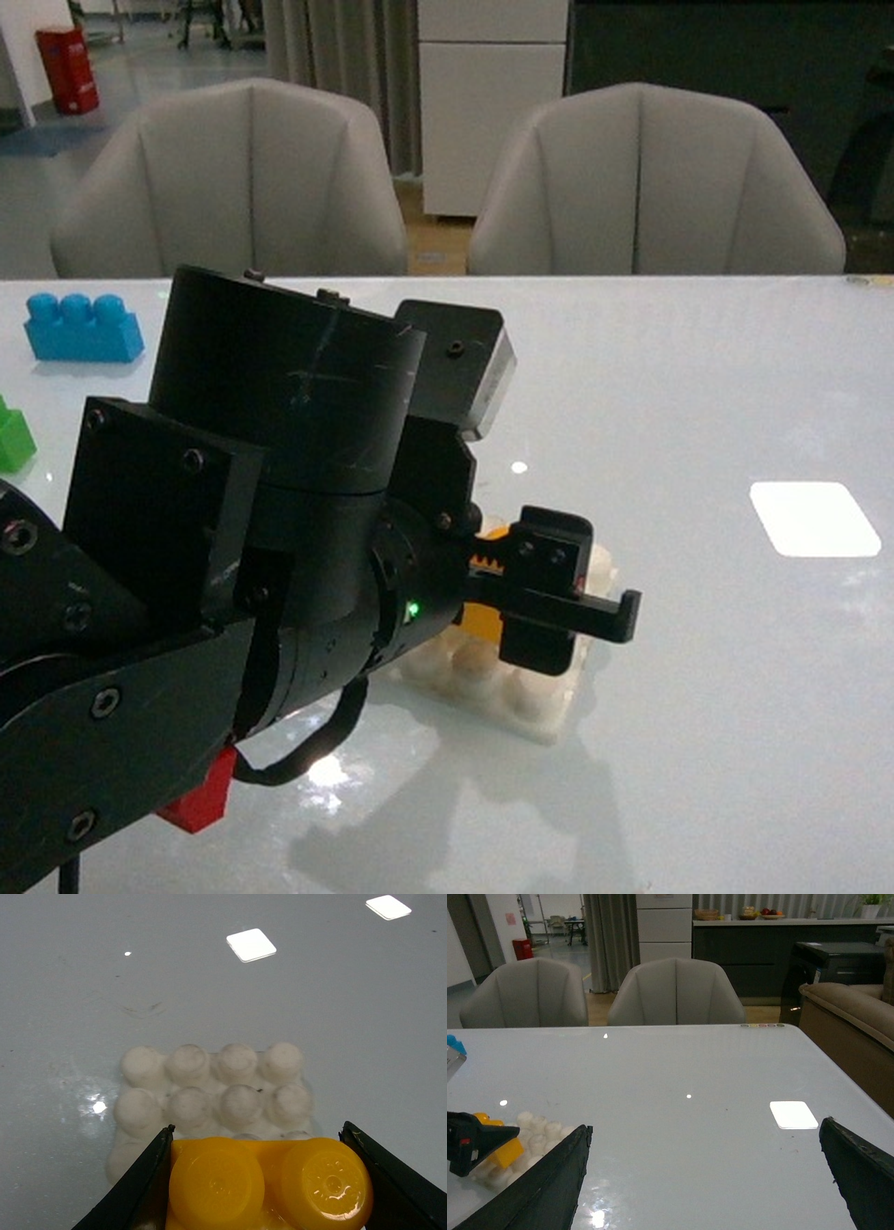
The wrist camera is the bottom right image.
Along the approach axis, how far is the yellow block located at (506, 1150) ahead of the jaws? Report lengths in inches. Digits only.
7
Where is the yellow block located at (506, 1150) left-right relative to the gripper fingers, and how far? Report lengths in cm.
22 to the left
